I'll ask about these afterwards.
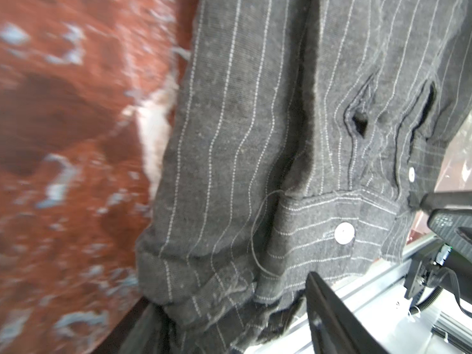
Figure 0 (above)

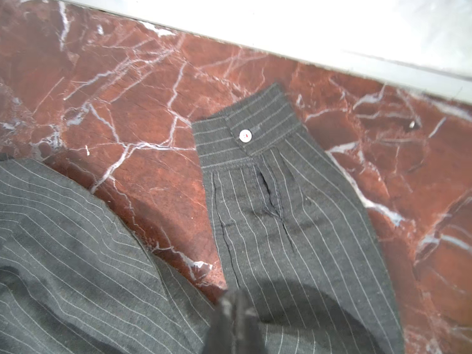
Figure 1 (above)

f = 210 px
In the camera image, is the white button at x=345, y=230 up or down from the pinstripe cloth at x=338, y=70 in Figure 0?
Down

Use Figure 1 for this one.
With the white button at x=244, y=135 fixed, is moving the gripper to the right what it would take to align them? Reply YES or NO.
YES

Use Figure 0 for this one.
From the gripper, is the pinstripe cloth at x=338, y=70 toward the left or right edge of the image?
Right

